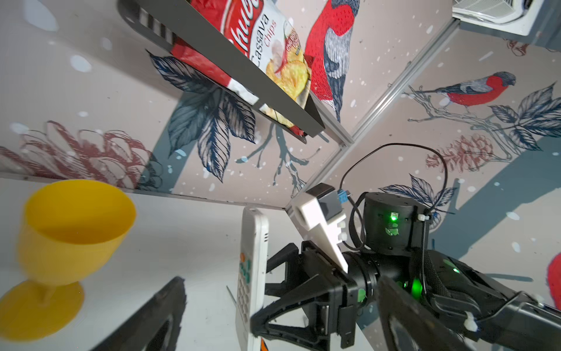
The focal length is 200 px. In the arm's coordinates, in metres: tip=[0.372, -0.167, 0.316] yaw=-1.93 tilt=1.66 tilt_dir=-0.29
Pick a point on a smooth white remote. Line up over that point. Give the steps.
Smooth white remote: at (254, 244)
Where the gripper would land: below the picture
Gap right in the picture ≈ 0.007 m
Gap up in the picture ≈ 0.080 m
Picture right, in the arm's axes = (cos(yaw), sin(yaw)) = (cos(-1.93), sin(-1.93)) = (-0.352, -0.936)
Picture up, in the arm's axes = (-sin(yaw), cos(yaw)) = (0.936, -0.352)
Move = gap right × picture right + gap up × picture up = 0.007 × (-0.352, -0.936) + 0.080 × (0.936, -0.352) = (0.072, -0.035) m
Goal = tip + move = (0.372, -0.167) + (0.072, -0.035) = (0.444, -0.202) m
Distance to move = √(0.072² + (-0.035)²) = 0.080 m
Already lined up (within 0.02 m)? 0.080 ≥ 0.02, so no
